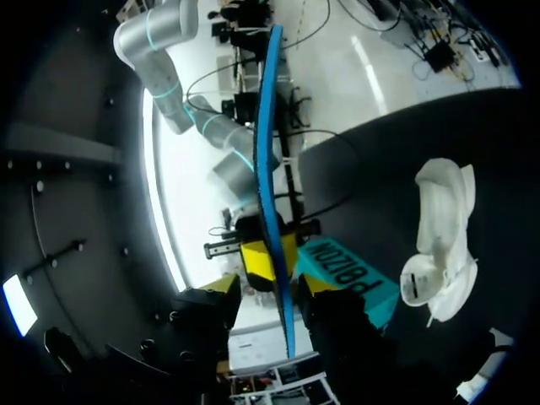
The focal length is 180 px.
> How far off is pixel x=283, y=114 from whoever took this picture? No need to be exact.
Measured from the camera, pixel x=283, y=114 is 2.2 m away.
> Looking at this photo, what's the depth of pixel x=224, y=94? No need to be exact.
In this image, the depth of pixel x=224, y=94 is roughly 2.7 m.
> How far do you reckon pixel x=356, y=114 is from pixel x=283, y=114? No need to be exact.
Straight-line distance, pixel x=356, y=114 to pixel x=283, y=114: 1.2 m.
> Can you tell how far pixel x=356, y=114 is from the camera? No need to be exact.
The z-distance from the camera to pixel x=356, y=114 is 1.3 m.
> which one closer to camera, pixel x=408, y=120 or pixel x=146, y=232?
Of pixel x=408, y=120 and pixel x=146, y=232, nearest the camera position is pixel x=408, y=120.
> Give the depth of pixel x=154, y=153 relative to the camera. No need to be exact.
In camera coordinates, pixel x=154, y=153 has a depth of 2.7 m.
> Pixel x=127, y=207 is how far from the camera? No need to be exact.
The camera sees pixel x=127, y=207 at a depth of 2.3 m.
